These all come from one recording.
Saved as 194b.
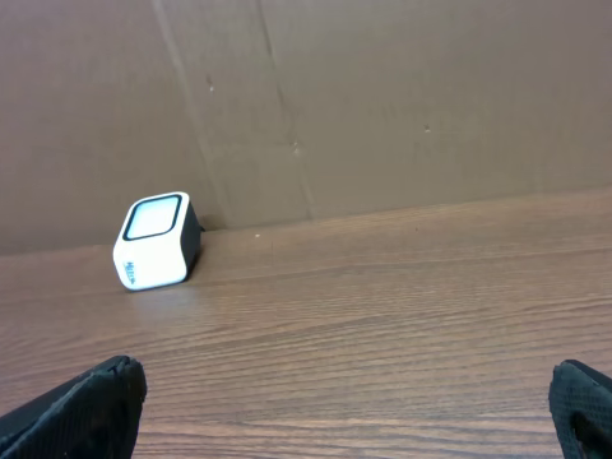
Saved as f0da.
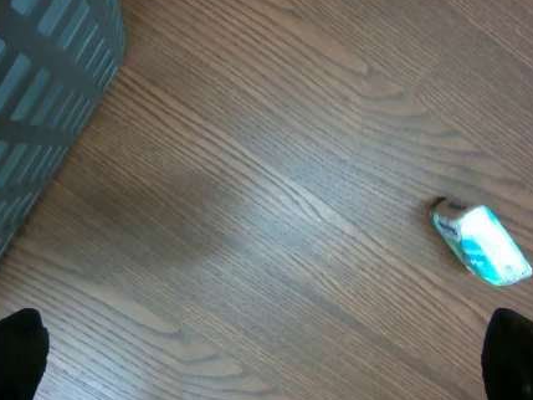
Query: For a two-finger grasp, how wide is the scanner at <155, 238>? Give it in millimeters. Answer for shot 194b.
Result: 116 millimeters
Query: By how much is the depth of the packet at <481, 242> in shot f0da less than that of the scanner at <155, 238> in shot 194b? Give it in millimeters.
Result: 216 millimeters
